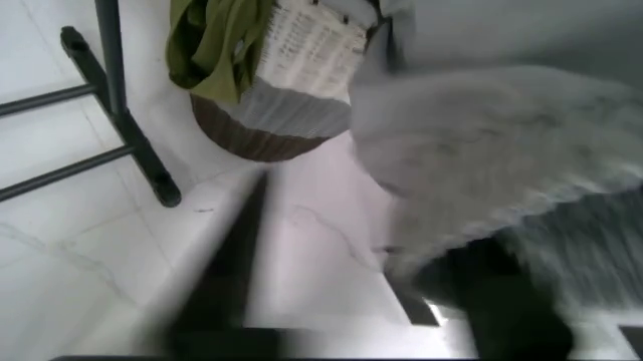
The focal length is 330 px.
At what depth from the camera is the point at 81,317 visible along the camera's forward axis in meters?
0.521

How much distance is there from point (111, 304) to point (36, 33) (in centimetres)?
54.5

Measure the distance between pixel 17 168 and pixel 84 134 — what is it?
115 millimetres

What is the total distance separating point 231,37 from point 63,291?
50.0cm

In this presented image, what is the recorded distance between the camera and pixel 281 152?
2.347ft

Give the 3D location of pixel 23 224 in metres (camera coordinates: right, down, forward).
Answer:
(-0.486, 0.069, 0.528)

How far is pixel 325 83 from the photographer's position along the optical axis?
466 mm

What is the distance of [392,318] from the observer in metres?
0.793

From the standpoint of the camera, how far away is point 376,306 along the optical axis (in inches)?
30.82

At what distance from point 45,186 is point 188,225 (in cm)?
24.5

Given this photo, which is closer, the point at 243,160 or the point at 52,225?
the point at 52,225

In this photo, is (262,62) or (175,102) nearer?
(262,62)

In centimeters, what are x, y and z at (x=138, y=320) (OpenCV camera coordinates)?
(-31.2, 23.9, 55.3)

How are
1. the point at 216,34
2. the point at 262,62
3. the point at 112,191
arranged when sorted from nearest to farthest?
the point at 216,34, the point at 262,62, the point at 112,191

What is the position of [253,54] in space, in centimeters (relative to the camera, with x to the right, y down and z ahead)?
(-7.9, -15.2, 38.6)

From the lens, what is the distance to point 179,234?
2.073 ft

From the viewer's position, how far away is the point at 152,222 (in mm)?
616

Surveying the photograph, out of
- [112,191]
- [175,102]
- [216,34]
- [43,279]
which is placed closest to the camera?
[216,34]

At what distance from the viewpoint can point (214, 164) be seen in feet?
2.341

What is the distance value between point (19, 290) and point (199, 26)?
0.501 metres

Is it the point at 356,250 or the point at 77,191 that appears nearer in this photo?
the point at 77,191

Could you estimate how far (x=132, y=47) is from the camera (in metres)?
0.710

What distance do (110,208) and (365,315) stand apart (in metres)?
0.584
